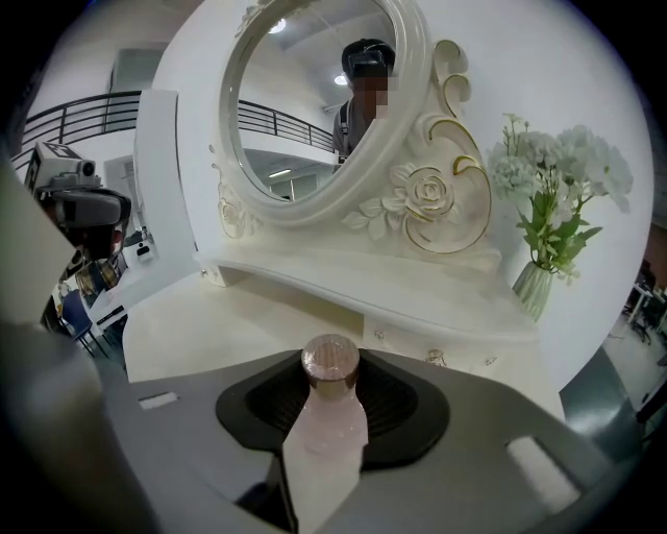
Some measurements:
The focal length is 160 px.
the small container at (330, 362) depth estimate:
3.1 inches.
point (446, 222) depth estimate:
6.9 inches.
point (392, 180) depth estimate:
7.6 inches.
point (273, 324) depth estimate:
10.0 inches.
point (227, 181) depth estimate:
14.3 inches.
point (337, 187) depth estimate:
8.9 inches.
